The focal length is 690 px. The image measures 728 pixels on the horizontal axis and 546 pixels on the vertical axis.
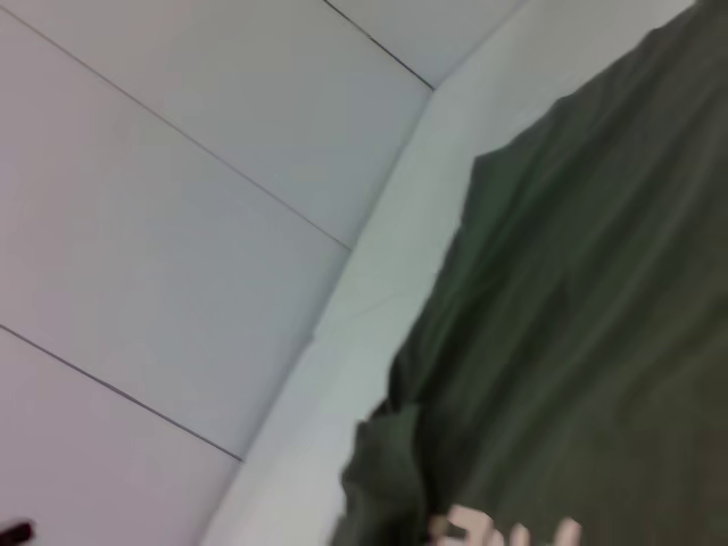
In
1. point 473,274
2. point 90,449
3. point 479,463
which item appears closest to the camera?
point 479,463

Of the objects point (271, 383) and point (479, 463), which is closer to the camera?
point (479, 463)

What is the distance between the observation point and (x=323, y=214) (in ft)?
3.873

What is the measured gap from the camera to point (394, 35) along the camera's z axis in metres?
1.277

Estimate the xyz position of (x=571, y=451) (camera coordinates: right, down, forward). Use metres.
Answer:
(0.113, 0.098, 0.390)

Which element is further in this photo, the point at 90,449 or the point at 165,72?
the point at 165,72

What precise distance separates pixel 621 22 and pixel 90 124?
0.762 m

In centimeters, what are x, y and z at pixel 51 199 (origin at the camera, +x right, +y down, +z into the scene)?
(-45.9, -11.2, 100.3)

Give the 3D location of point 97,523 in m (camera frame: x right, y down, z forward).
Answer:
(-0.358, 0.324, 0.912)

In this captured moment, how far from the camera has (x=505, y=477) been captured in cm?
42.7

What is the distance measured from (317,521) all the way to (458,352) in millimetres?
220

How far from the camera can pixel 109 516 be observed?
0.921 m

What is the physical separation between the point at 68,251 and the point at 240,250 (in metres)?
0.248

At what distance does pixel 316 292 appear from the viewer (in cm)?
113.8

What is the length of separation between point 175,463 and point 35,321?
0.274 meters

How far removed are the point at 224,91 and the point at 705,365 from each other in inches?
38.59

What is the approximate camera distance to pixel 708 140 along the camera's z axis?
45.3 cm

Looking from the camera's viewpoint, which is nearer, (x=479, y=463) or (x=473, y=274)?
(x=479, y=463)

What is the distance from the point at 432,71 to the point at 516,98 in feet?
1.530

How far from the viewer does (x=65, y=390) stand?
0.946m

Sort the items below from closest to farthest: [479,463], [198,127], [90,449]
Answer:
[479,463]
[90,449]
[198,127]

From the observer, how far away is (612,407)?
0.382m

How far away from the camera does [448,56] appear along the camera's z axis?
126.4 cm
